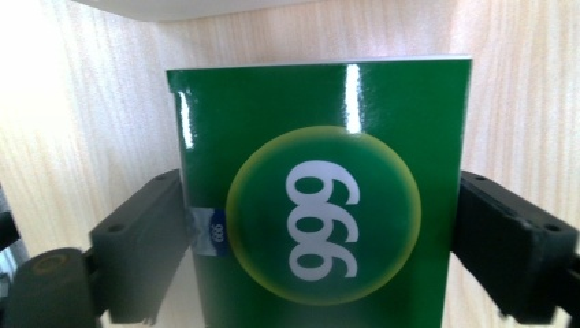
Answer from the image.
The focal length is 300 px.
Question: Edge to edge, how wide is the yellow-ringed circle at (322, 137)?
Answer: 0.052 m

